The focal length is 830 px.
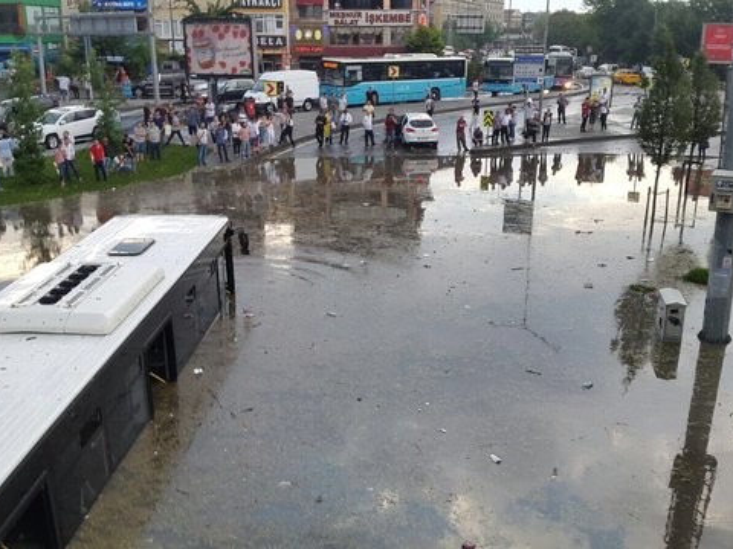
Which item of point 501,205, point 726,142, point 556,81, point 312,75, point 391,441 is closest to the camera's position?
point 391,441

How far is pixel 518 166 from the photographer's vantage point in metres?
29.0

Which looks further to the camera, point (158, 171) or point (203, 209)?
point (158, 171)

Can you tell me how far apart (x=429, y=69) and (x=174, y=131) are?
20.5 metres

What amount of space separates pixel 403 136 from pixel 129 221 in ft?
64.8

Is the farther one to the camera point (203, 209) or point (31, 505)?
point (203, 209)

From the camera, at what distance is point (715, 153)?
3259 cm

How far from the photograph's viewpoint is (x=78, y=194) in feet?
78.7

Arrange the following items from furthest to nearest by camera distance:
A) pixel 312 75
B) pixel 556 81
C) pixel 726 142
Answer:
pixel 556 81 > pixel 312 75 > pixel 726 142

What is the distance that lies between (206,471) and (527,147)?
85.6ft

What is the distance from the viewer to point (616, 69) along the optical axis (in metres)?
76.8

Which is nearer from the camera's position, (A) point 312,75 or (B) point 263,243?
(B) point 263,243

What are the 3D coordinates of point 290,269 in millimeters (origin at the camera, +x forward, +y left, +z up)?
(16887, 1533, 109)

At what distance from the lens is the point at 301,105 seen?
44651mm

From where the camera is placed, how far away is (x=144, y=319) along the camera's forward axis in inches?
372

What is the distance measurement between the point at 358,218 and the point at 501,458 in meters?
12.1

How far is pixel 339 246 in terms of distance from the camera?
1854 cm

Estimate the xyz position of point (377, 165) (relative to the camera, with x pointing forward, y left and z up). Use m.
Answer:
(29.09, -0.40, 3.82)

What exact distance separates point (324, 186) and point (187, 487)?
16.9 meters

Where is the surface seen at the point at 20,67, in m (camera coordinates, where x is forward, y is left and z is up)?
(23.49, 9.73, 5.82)

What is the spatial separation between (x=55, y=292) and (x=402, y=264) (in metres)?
8.93

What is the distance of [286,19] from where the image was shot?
65.4m

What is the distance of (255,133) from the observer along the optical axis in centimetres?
3017
